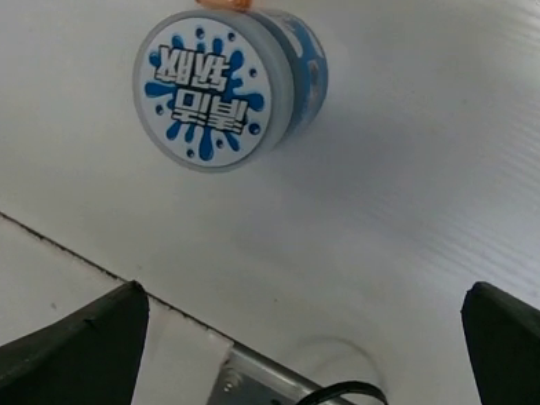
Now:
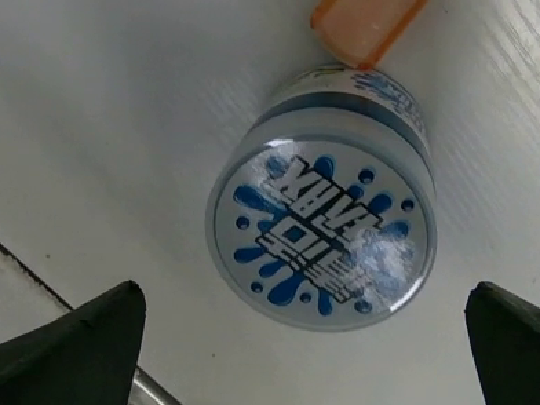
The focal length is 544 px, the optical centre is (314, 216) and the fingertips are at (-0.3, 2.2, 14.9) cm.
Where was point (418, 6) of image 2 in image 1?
out of view
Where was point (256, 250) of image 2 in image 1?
[175, 124]
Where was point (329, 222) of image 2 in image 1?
[200, 78]
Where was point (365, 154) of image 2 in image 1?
[192, 19]
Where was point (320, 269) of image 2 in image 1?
[215, 116]
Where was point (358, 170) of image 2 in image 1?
[194, 31]
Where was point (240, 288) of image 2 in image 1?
[183, 161]
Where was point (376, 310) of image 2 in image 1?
[262, 126]
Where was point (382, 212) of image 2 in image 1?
[222, 51]
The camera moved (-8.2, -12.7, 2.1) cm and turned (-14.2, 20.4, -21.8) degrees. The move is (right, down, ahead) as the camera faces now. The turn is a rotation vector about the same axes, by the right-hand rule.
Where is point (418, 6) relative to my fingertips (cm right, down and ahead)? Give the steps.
In image 1: out of view, so can't triangulate
Depth by eye ≈ 17.2 cm
Right of the camera = (x - centre x) × depth / focal length = (418 - 314) × 17.2 / 544 = 3.3 cm
Down from the camera = (y - centre y) × depth / focal length = (6 - 216) × 17.2 / 544 = -6.6 cm
Offset = (right, down, depth) - fingertips = (3.3, -6.6, 17.2) - (-0.3, 2.2, 14.9) = (3.6, -8.8, 2.3) cm
If I closed now, would that point be between the fingertips? no
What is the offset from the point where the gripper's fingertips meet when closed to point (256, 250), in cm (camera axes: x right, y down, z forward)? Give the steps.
In image 1: (175, 124)
Lens distortion: small
Without the rotation = (175, 124) rotated by (14.2, -20.4, 21.8) degrees = (5, -155)
Parallax in y = -155 - 250 = -405 px
Pixels from centre = -155 - 216 = -371 px
Depth = (focal length × move down - pixels from centre × move ahead) / parallax = (544 × (-12.7) - (-371) × 2.1) / (-405) = (-6908.8 - (-779.1)) / (-405) = -6129.7 / (-405) = 15.1 cm
Right of the camera = (x - centre x) × depth / focal length = (256 - 314) × 15.1 / 544 = -1.6 cm
Down from the camera = (y - centre y) × depth / focal length = (250 - 216) × 15.1 / 544 = 0.9 cm
Offset = (right, down, depth) - fingertips = (-1.6, 0.9, 15.1) - (-0.3, 2.2, 14.9) = (-1.3, -1.3, 0.2) cm
If I closed now, would that point be between the fingertips? maybe
